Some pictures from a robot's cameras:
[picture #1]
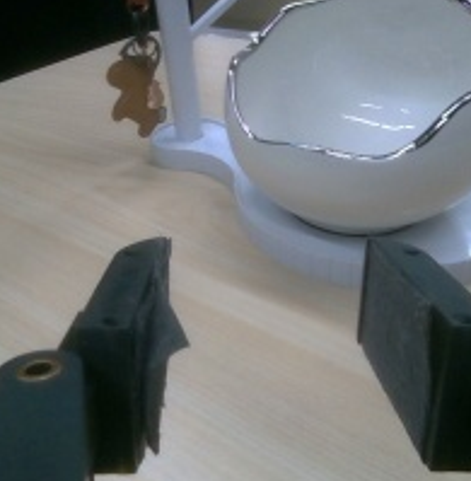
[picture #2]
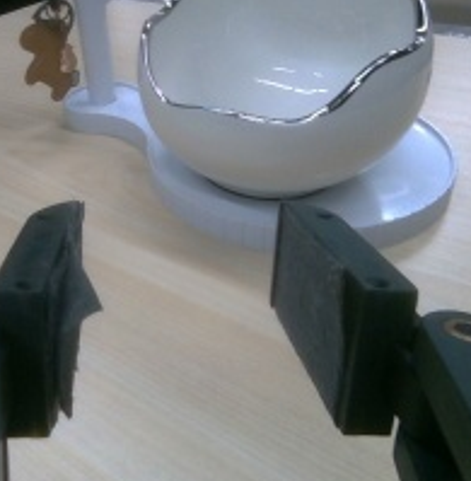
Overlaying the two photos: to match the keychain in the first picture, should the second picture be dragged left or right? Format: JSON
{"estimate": "right"}
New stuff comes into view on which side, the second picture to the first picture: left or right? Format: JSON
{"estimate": "left"}
